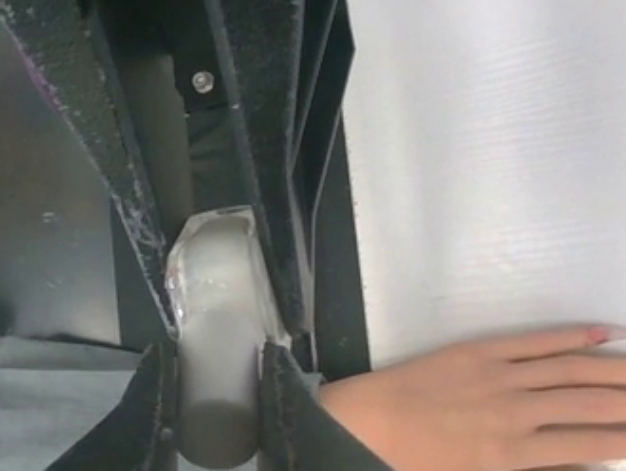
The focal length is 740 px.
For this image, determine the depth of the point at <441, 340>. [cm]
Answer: 42
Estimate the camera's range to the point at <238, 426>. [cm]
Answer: 13
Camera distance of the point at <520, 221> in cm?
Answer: 42
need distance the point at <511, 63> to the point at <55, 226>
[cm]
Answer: 31
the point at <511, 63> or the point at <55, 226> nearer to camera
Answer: point at <511, 63>
